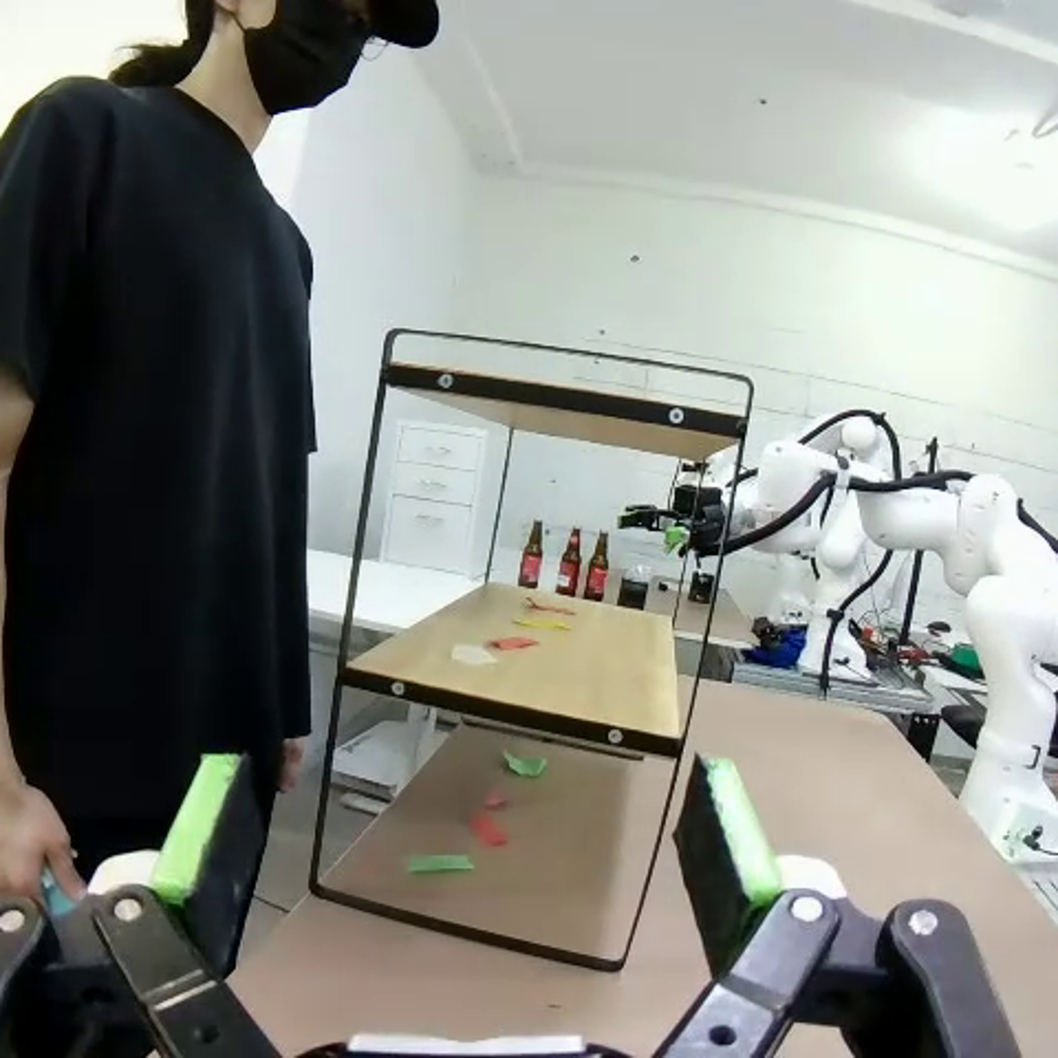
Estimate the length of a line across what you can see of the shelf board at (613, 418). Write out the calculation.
True span ≈ 19.9 cm
Endpoints: (387, 380), (736, 440)
Span in pixels = √((736 − 387)² + (440 − 380)²) = 354 px
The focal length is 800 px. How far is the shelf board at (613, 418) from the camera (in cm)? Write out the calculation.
Distance = focal length × true span ÷ span in pixels = 800 × 19.9 ÷ 354 = 45.0 cm
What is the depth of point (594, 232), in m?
3.906
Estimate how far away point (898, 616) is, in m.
3.017
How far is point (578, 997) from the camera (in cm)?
41.3
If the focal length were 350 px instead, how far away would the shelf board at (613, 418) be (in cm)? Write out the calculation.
Distance = focal length × true span ÷ span in pixels = 350 × 19.9 ÷ 354 = 19.7 cm
